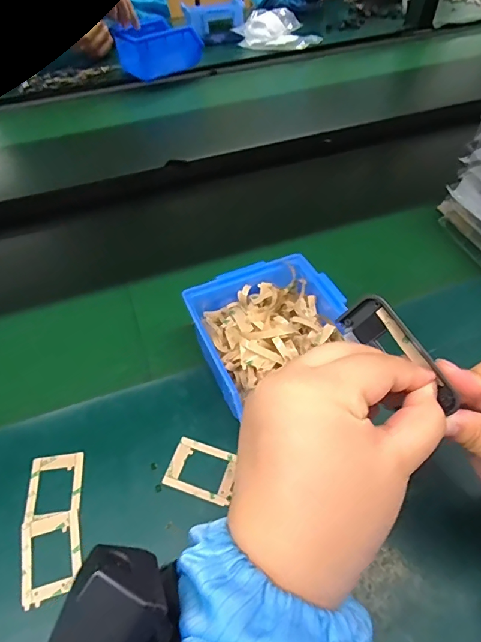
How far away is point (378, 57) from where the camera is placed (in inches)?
35.29

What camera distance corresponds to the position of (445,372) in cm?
22.1

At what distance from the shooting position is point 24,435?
0.347 m

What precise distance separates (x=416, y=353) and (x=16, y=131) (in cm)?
83.9

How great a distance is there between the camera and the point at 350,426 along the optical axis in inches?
6.73

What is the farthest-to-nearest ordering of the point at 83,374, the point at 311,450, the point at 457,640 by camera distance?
the point at 83,374 → the point at 457,640 → the point at 311,450

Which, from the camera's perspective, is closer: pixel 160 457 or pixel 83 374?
pixel 160 457

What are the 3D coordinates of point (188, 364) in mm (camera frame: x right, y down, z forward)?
(-50, 42, 406)

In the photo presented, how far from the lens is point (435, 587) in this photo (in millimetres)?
293

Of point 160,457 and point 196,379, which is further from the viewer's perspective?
point 196,379

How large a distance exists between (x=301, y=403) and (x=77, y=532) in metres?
0.236

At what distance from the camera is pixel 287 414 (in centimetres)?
17.1

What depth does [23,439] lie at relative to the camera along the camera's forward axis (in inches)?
13.64

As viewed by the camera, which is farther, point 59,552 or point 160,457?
point 160,457

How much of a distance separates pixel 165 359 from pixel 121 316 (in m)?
0.082

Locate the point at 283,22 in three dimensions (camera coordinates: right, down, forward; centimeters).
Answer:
(9.3, -64.8, 92.3)

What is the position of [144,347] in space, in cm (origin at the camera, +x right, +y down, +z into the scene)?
(-9.6, 2.7, 42.5)

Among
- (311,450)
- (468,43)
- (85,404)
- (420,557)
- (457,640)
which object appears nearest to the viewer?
(311,450)

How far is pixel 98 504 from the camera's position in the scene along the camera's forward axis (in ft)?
1.056

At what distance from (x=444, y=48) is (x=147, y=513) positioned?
1.074m

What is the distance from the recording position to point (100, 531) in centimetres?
30.9

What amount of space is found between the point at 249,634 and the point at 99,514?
20.5cm

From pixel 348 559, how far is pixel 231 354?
19.2cm
